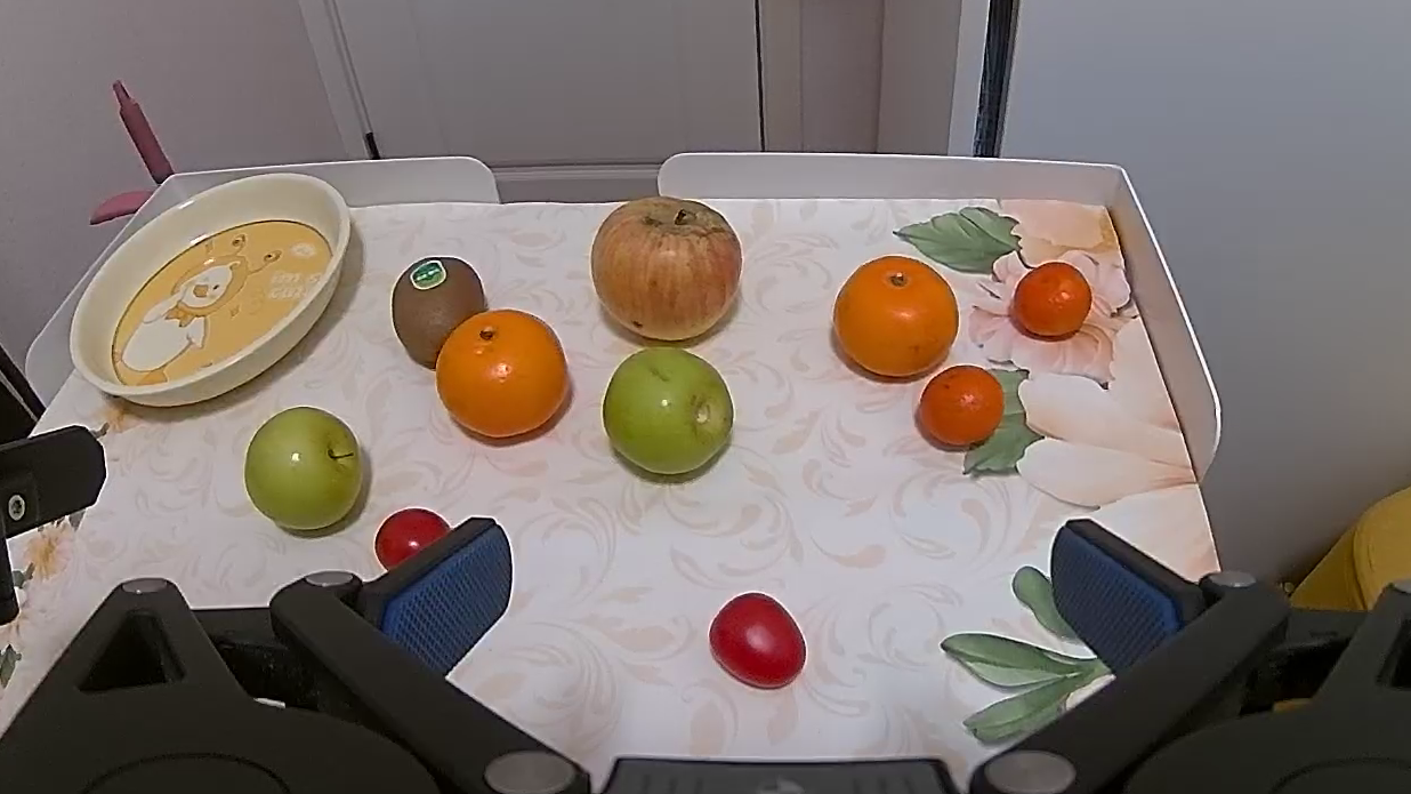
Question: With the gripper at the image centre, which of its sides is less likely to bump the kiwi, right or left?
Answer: Right

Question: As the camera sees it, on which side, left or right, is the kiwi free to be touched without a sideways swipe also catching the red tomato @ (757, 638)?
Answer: Left

